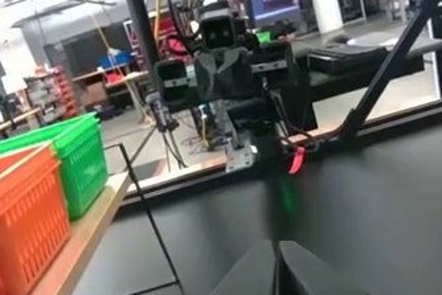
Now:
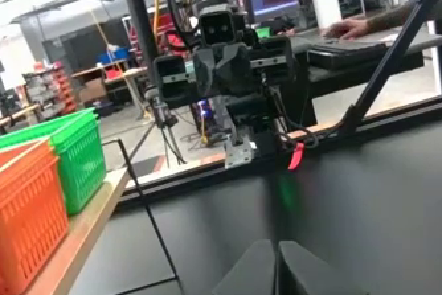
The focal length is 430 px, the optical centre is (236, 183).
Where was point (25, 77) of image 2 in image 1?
[26, 81]
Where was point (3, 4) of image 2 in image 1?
[4, 8]
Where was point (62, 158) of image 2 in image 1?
[64, 162]
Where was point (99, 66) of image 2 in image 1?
[100, 70]
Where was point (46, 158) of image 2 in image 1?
[49, 162]
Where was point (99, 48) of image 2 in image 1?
[100, 52]
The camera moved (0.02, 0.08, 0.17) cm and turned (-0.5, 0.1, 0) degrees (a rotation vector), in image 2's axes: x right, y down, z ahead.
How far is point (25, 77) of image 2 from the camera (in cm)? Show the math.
Match in image 1: (26, 81)
Lens distortion: small
With the camera's turn undone = (26, 81) rotated by (0.5, -0.1, 0) degrees = (25, 77)
Shift in x = 25 - 25 = 0 px, too small to triangulate
Depth by eye ≈ 437.9 cm
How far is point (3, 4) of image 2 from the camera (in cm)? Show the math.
Match in image 1: (4, 8)
Lens distortion: small
With the camera's turn undone = (4, 8) rotated by (0.5, -0.1, 0) degrees = (2, 3)
Shift in x = 2 - 3 = -1 px, too small to triangulate
Depth by eye ≈ 436.3 cm
